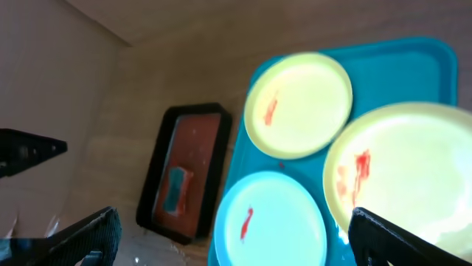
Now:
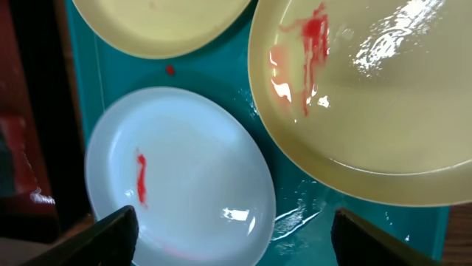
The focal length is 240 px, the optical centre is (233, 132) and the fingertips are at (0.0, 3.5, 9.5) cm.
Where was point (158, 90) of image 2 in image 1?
[272, 173]
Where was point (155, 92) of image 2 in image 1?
[270, 174]
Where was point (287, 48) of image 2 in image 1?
[347, 167]
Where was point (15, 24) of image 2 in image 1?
[217, 130]
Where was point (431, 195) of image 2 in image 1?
out of view
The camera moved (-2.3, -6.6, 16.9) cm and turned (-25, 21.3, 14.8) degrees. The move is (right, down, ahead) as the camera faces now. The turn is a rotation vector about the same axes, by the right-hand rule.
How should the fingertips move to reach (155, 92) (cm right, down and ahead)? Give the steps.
In image 1: (270, 174)
Lens distortion: small
Corrected for the turn = (270, 174) rotated by (25, -21.3, -14.8) degrees = (175, 68)
Parallax in y = 68 − 92 = -24 px
Pixels from centre = 68 − 132 = -64 px
Depth = (focal length × move down − pixels from centre × move ahead) / parallax = (240 × (-6.6) − (-64) × 16.9) / (-24) = (-1584 − (-1081.6)) / (-24) = -502.4 / (-24) = 20.9 cm
Right of the camera = (x − centre x) × depth / focal length = (155 − 233) × 20.9 / 240 = -6.8 cm
Down from the camera = (y − centre y) × depth / focal length = (92 − 132) × 20.9 / 240 = -3.5 cm
Offset = (right, down, depth) − fingertips = (-6.8, -3.5, 20.9) − (0.0, 3.5, 9.5) = (-6.8, -7.0, 11.4) cm
Would closing now pinch that exact spot? no
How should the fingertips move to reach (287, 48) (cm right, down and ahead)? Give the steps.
In image 1: (347, 167)
Lens distortion: small
Corrected for the turn = (347, 167) rotated by (25, -21.3, -14.8) degrees = (244, 43)
Parallax in x = 244 − 287 = -43 px
Pixels from centre = 244 − 233 = 11 px
Depth = (focal length × move right − pixels from centre × move ahead) / parallax = (240 × (-2.3) − 11 × 16.9) / (-43) = (-552 − 185.9) / (-43) = -737.9 / (-43) = 17.2 cm
Right of the camera = (x − centre x) × depth / focal length = (287 − 233) × 17.2 / 240 = 3.9 cm
Down from the camera = (y − centre y) × depth / focal length = (48 − 132) × 17.2 / 240 = -6.0 cm
Offset = (right, down, depth) − fingertips = (3.9, -6.0, 17.2) − (0.0, 3.5, 9.5) = (3.9, -9.5, 7.7) cm
Would closing now pinch that exact spot? no
